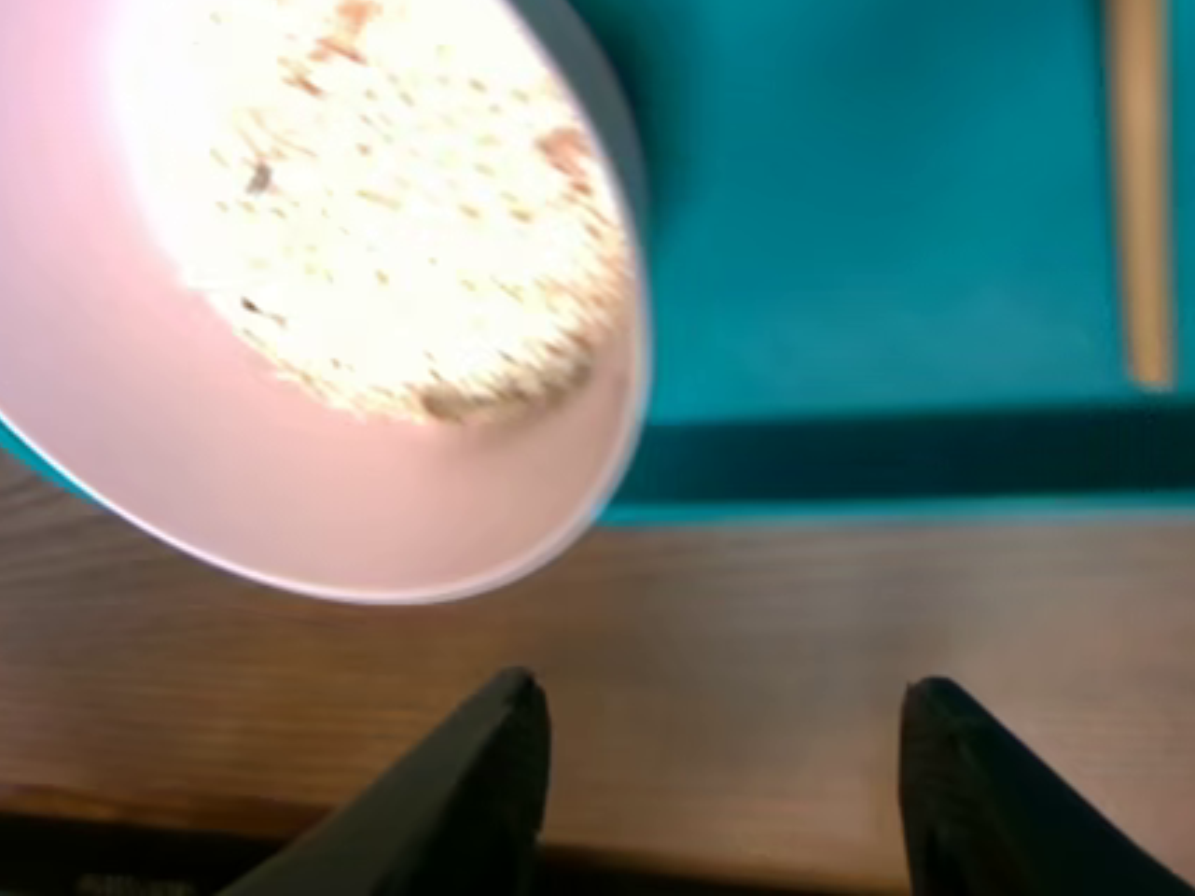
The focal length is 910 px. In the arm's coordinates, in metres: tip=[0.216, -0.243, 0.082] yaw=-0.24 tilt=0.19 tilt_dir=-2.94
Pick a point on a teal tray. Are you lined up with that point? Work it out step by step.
Teal tray: pixel (846, 29)
Going straight down, the gripper lands at: (803, 343)
Gap right in the image ≈ 0.004 m
Gap up in the image ≈ 0.055 m
Image right, in the arm's axes = (cos(yaw), sin(yaw)) = (cos(-0.24), sin(-0.24)) = (0.971, -0.238)
Image up, in the arm's axes = (-sin(yaw), cos(yaw)) = (0.238, 0.971)
Move = gap right · image right + gap up · image up = 0.004 · (0.971, -0.238) + 0.055 · (0.238, 0.971) = (0.017, 0.052) m
New position = tip + move = (0.216, -0.243) + (0.017, 0.052) = (0.233, -0.191) m
Distance to move = √(0.017² + 0.052²) = 0.055 m
Lined up (within 0.02 m)? 0.055 ≥ 0.02, so no
